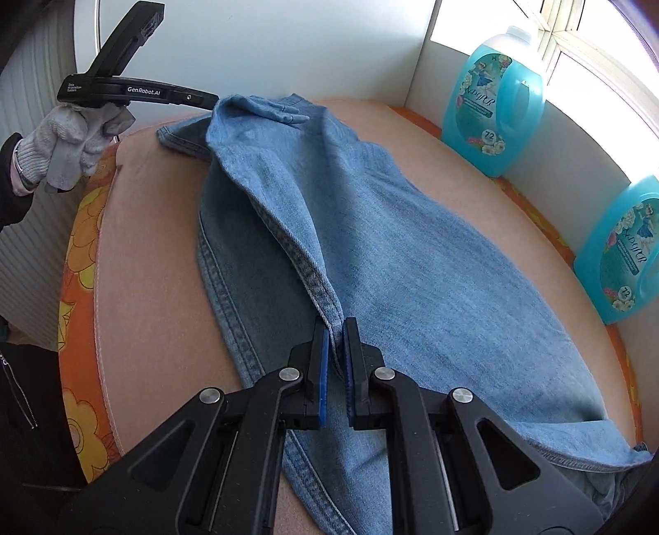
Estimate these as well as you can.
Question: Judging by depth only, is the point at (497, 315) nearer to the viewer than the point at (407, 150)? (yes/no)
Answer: yes

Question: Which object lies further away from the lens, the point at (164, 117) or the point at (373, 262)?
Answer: the point at (164, 117)

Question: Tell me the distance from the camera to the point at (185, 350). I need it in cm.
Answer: 12.3 centimetres

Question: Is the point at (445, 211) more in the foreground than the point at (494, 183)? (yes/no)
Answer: yes

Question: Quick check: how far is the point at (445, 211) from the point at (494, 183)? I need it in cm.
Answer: 20.9 centimetres

